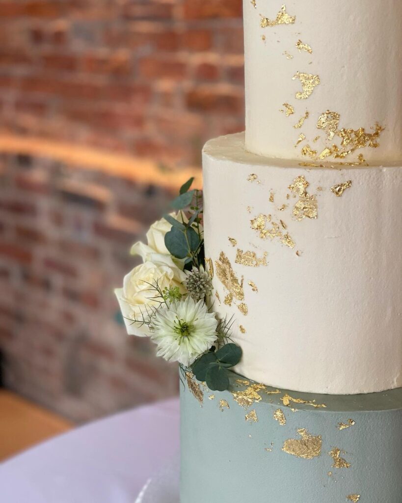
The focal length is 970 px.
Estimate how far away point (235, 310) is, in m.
0.718
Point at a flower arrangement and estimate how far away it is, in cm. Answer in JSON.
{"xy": [178, 295], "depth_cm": 74.3}
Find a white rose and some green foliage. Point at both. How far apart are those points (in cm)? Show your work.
White rose: at (143, 292), depth ≈ 75.7 cm
Green foliage: at (217, 366), depth ≈ 71.4 cm
Offset across the image ≈ 7.8 cm
Depth offset = 75.7 - 71.4 = 4.3 cm
Straight-line distance = sqrt(offset across the image^2 + depth offset^2) = sqrt(7.8^2 + 4.3^2) = 8.9 cm
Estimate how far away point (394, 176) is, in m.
0.653
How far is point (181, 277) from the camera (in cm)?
76.4
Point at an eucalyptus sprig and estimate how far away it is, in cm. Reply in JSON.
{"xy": [185, 229], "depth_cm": 77.8}
